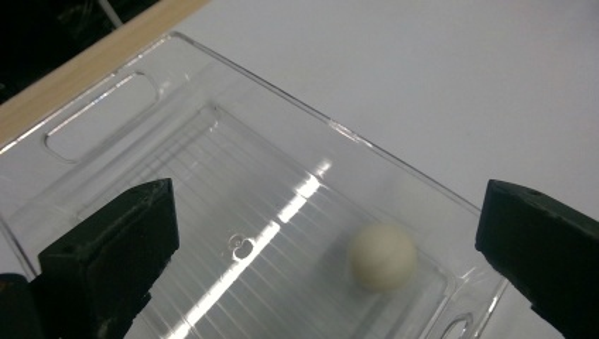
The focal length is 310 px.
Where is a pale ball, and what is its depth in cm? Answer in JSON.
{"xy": [382, 254], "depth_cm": 16.3}
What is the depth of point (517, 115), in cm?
25.8
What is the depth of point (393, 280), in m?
0.163
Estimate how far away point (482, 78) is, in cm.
28.0
